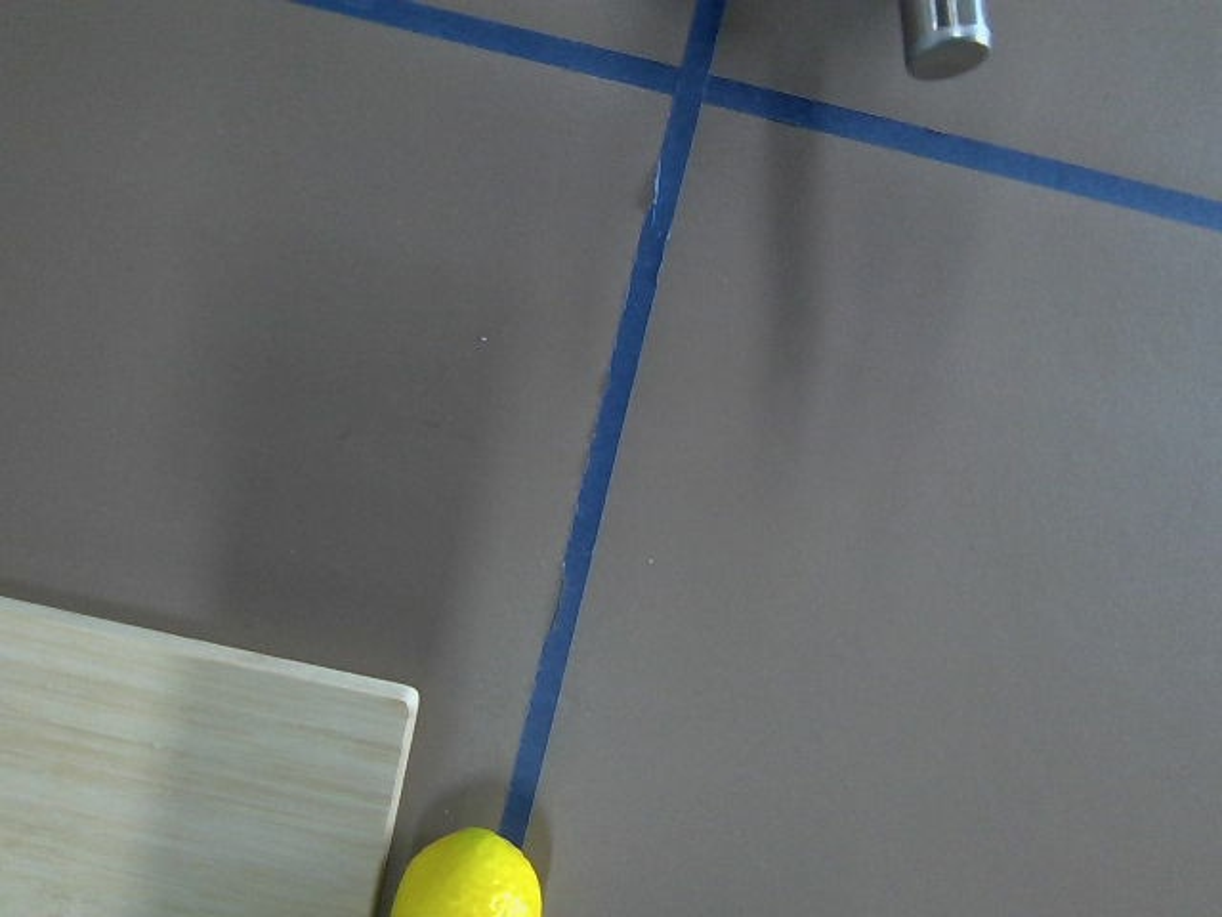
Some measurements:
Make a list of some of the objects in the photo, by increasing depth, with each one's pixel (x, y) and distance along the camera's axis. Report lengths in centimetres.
- yellow ball: [474, 872], 30.6 cm
- wooden board: [144, 772], 32.0 cm

